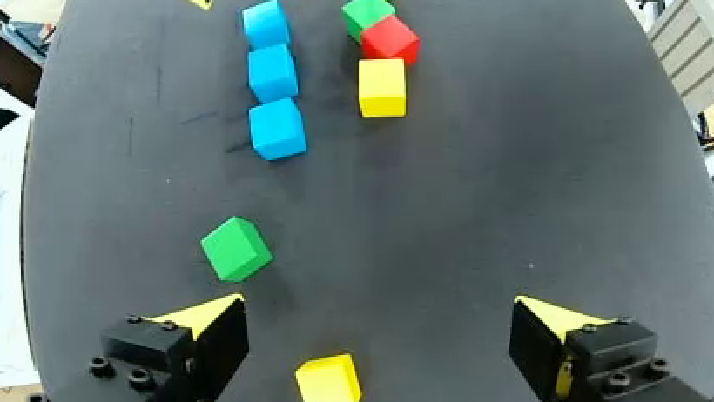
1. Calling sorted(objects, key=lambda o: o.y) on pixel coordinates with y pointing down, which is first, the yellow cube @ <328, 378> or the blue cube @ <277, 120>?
the blue cube
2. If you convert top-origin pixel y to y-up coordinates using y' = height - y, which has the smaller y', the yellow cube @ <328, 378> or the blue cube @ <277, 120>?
the yellow cube
